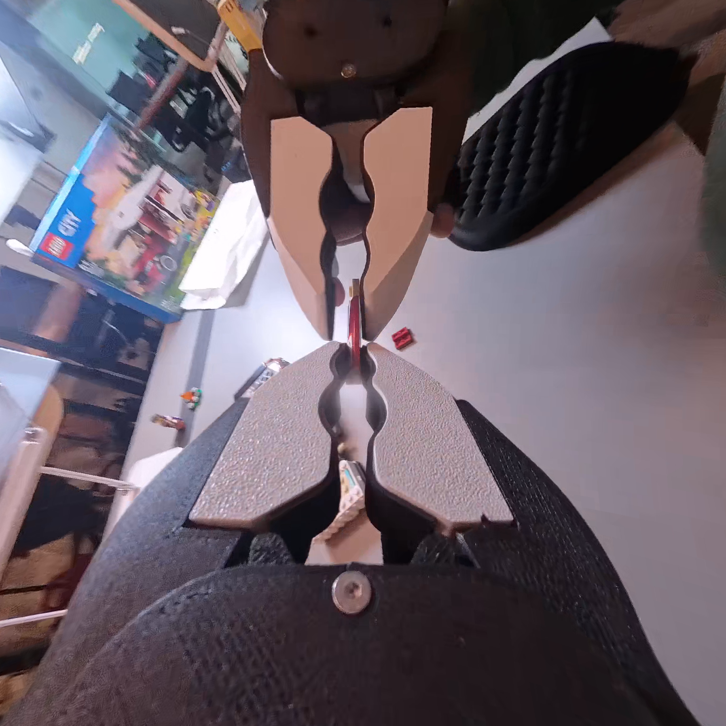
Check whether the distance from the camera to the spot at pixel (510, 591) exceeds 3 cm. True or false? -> True
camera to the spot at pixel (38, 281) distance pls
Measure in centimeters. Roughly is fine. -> It's about 200 cm away.
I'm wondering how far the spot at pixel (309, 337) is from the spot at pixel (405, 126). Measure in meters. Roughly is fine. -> Looks like 0.27 m.
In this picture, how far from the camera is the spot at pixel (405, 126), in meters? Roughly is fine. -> Maybe 0.13 m.
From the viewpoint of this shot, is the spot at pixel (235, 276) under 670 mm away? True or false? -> True
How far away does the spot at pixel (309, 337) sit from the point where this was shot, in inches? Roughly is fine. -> It's about 15 in away.
